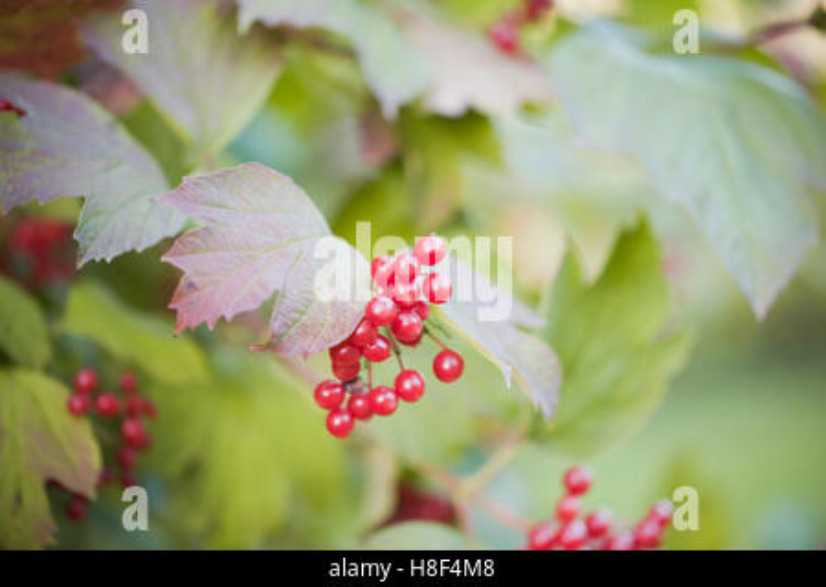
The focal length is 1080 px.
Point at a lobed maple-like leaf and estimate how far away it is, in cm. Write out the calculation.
Location: (263, 259)
Opposite edges: (171, 191), (355, 325)
Apparent size = √((355 - 171)² + (325 - 191)²) = 228 px
Actual size ≈ 6.2 cm
Depth = focal length × actual size / apparent size = 1080 × 6.2 / 228 = 29.4 cm
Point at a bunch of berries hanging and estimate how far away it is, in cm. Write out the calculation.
Location: (388, 338)
Opposite edges: (340, 437), (437, 237)
Apparent size = √((437 - 340)² + (437 - 237)²) = 222 px
Actual size ≈ 6.3 cm
Depth = focal length × actual size / apparent size = 1080 × 6.3 / 222 = 30.6 cm
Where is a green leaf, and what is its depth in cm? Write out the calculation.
Location: (612, 345)
Opposite edges: (591, 450), (637, 228)
Apparent size = √((637 - 591)² + (450 - 228)²) = 227 px
Actual size ≈ 8.6 cm
Depth = focal length × actual size / apparent size = 1080 × 8.6 / 227 = 40.9 cm
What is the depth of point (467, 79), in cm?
42.6
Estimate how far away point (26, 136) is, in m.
0.323
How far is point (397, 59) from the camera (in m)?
0.405
